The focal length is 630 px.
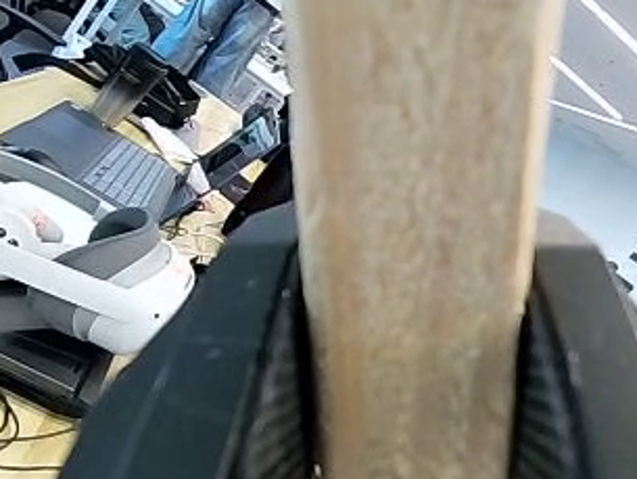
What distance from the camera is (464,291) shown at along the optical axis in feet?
0.207

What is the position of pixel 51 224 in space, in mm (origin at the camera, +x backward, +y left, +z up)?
(-691, 266, 17)

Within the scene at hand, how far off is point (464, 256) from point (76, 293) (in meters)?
0.569

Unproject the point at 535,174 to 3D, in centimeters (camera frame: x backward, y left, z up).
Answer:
(-5.8, -2.1, 0.6)

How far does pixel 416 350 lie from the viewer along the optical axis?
67 mm

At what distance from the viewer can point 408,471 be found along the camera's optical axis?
0.075 m

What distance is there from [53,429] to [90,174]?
0.596m

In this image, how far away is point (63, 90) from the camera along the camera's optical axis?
4.443ft

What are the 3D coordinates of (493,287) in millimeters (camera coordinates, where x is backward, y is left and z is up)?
(-62, -18, -5)

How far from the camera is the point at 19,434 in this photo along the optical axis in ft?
1.805

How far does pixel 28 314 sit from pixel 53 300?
48 millimetres

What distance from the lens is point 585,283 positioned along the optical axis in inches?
2.58

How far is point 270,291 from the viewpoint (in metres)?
0.071

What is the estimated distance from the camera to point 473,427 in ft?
0.233

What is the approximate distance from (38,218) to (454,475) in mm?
676

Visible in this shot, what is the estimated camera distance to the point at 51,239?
0.664 m

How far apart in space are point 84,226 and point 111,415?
721mm
